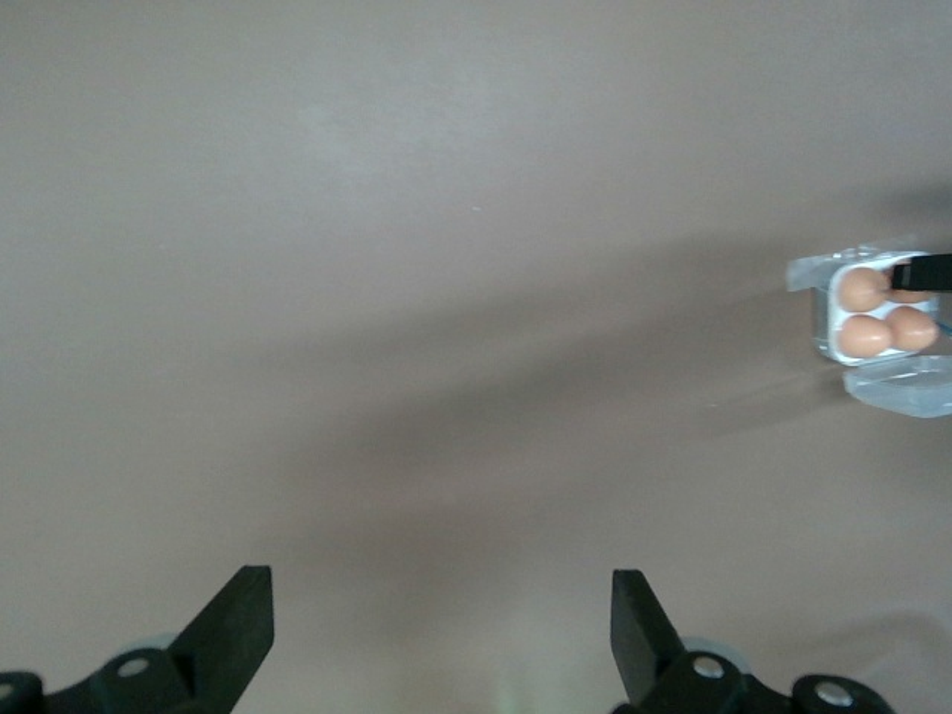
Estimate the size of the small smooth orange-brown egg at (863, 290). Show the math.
True size ≈ 4.1 cm
Edge pixels: (863, 267), (863, 311)
Apparent size = 311 − 267 = 44 px
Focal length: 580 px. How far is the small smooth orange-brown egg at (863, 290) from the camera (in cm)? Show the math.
Depth = focal length × true size ÷ apparent size = 580 × 4.1 ÷ 44 = 54.0 cm
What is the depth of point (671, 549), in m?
0.608
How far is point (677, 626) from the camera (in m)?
0.632
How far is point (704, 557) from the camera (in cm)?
61.4
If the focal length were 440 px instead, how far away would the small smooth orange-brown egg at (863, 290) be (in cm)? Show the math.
Depth = focal length × true size ÷ apparent size = 440 × 4.1 ÷ 44 = 41.0 cm
